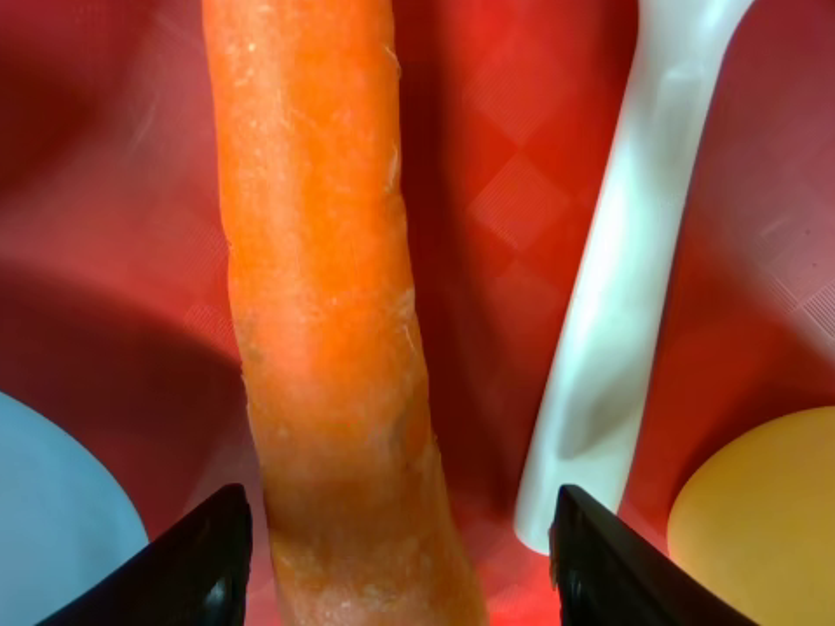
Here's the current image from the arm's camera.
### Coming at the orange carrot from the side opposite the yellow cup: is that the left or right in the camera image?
left

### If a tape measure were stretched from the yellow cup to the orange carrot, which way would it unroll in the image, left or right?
left

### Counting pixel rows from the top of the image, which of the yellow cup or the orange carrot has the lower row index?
the orange carrot

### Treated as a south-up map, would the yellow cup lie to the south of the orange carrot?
no

